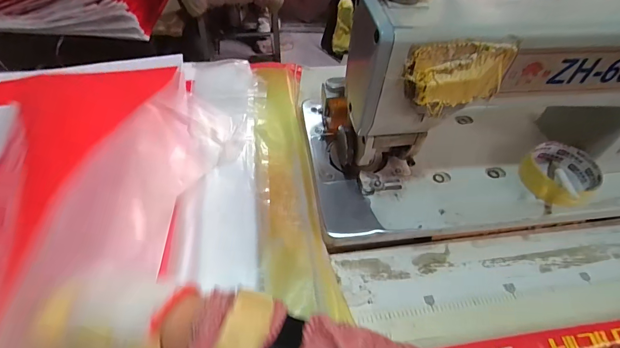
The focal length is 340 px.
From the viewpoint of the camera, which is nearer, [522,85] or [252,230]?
[522,85]

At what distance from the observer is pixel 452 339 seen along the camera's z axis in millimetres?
357

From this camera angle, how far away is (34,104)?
40.6cm

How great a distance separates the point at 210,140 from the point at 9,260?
0.240 m

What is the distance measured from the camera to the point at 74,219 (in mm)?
341

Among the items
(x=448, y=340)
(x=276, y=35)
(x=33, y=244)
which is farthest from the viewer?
(x=276, y=35)

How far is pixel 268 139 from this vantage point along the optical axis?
474 mm

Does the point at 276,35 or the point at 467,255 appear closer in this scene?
the point at 467,255

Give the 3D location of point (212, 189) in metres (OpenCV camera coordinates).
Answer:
(-0.120, 0.019, 0.415)

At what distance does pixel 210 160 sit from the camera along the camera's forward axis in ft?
1.437

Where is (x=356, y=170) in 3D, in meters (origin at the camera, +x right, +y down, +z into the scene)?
(0.058, -0.004, 0.418)

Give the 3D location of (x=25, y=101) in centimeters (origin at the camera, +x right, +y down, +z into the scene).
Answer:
(-35.0, -9.0, 41.4)

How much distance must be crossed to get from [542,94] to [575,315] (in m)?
0.276

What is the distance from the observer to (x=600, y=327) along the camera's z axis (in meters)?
0.366

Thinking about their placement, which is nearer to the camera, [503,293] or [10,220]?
[10,220]

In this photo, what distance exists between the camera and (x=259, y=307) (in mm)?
241

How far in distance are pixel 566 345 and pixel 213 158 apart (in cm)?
45.5

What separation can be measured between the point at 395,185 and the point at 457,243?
11.0 centimetres

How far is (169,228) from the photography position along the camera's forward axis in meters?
0.378

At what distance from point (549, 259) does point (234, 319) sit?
1.326ft

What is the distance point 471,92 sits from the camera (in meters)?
0.299

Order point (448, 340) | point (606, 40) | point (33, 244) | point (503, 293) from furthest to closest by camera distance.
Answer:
point (503, 293)
point (448, 340)
point (33, 244)
point (606, 40)

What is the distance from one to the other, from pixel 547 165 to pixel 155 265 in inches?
19.56
